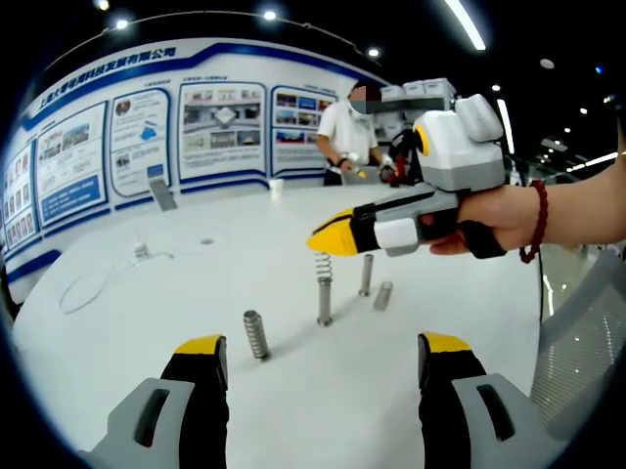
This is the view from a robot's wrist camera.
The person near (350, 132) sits 1.36 m from the camera.
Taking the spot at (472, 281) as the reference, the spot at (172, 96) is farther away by 1.00 m.
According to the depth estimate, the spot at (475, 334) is 0.18 m from the camera.
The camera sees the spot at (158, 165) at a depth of 1.48 m.
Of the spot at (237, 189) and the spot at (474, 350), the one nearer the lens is the spot at (474, 350).
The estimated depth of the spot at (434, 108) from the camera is 1.98 m.
